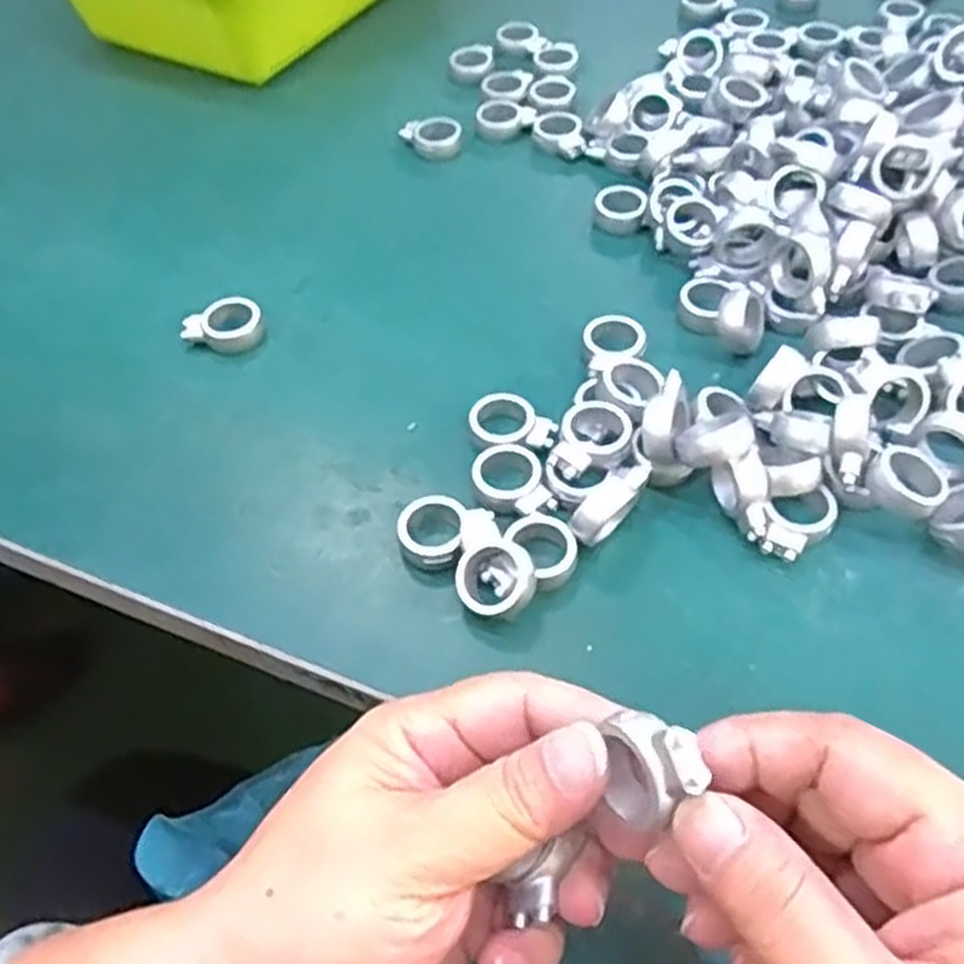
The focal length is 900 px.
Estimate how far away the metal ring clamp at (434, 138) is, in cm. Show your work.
Endpoints: (398, 135), (462, 135)
True size ≈ 3.4 cm
Apparent size = 462 - 398 = 64 px
Depth = focal length * true size / apparent size = 900 * 3.4 / 64 = 47.8 cm
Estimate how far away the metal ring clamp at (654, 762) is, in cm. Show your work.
Endpoints: (645, 712), (645, 831)
True size ≈ 2.7 cm
Apparent size = 831 - 712 = 119 px
Depth = focal length * true size / apparent size = 900 * 2.7 / 119 = 20.4 cm
